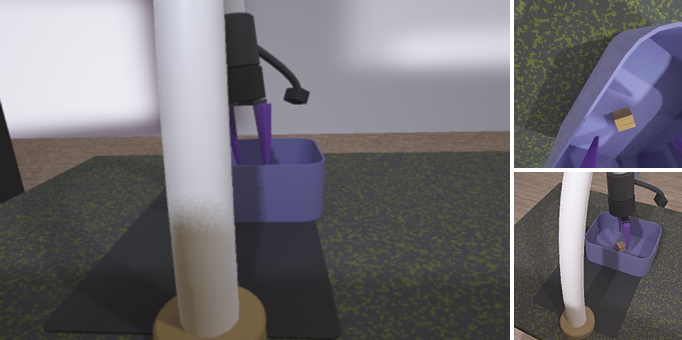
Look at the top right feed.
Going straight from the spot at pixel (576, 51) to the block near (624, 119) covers 11.1 centimetres.
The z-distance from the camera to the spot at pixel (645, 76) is 14.7 centimetres.
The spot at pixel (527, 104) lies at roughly 16.9 centimetres from the camera.
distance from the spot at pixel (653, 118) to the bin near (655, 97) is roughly 4.0 centimetres
